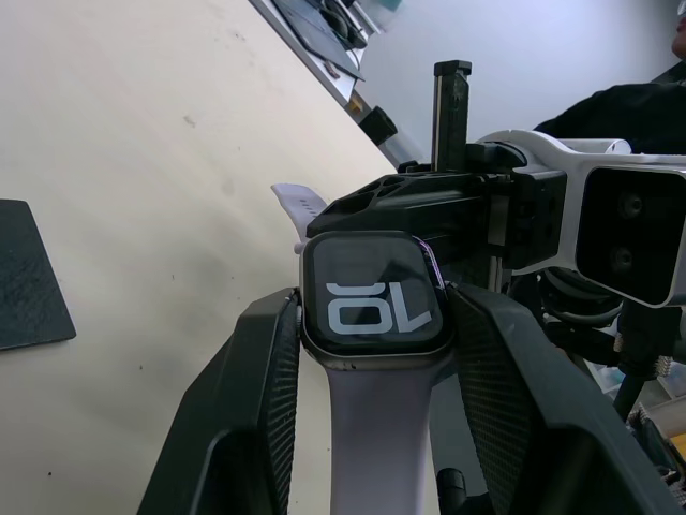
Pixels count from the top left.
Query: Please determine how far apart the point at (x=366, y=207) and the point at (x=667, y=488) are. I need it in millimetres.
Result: 98
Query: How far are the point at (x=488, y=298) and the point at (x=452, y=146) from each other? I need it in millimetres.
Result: 97
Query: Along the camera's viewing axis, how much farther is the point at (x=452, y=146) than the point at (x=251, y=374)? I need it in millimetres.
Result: 100
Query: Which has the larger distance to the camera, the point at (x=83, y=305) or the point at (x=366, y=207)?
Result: point at (x=83, y=305)
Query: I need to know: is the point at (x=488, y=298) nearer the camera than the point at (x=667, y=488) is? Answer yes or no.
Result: No.
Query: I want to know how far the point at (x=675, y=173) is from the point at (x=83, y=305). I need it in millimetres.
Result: 204
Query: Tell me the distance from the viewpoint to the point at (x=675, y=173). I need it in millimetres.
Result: 120
